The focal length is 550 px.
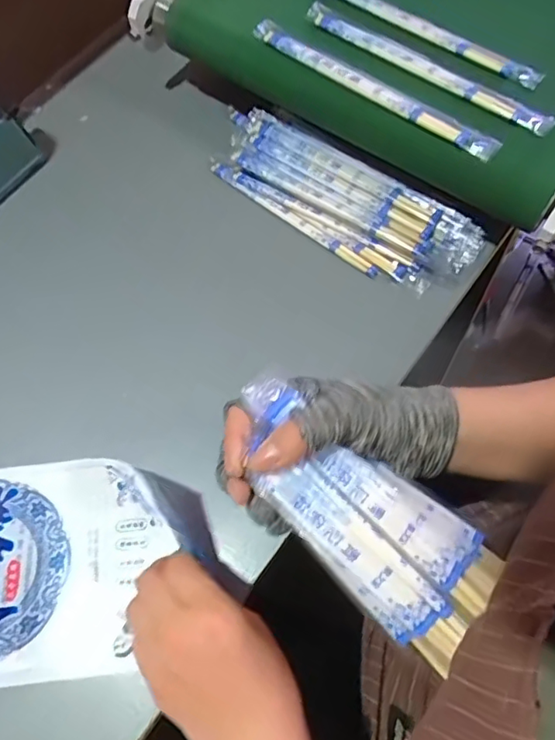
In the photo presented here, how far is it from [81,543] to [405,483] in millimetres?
242

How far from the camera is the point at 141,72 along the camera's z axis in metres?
0.590

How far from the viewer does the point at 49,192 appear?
553 millimetres

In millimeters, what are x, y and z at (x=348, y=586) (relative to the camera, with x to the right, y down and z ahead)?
(42, 127, 324)

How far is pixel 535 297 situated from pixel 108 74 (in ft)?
2.666

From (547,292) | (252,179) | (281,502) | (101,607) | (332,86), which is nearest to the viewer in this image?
(281,502)

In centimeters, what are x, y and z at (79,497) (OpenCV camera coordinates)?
(-15.0, 9.6, 42.4)

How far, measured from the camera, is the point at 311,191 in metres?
0.481

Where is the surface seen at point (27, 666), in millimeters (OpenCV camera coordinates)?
(-166, 197, 374)

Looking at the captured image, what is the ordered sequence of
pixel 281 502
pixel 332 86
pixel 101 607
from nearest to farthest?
pixel 281 502, pixel 101 607, pixel 332 86

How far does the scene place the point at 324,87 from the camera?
0.443 m

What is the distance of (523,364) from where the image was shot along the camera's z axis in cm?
102.9

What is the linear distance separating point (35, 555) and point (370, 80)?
1.448 feet

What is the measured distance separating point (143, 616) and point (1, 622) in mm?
121

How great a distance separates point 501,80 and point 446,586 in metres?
0.379

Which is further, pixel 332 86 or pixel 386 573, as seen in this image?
pixel 332 86

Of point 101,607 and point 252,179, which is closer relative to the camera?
point 101,607

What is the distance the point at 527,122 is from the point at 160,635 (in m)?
0.440

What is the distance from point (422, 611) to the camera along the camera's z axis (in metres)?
0.315

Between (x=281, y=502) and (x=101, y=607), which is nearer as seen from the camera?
(x=281, y=502)

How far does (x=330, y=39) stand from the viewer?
0.464 m

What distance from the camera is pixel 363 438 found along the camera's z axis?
0.309 metres

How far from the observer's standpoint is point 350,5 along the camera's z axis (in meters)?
0.476
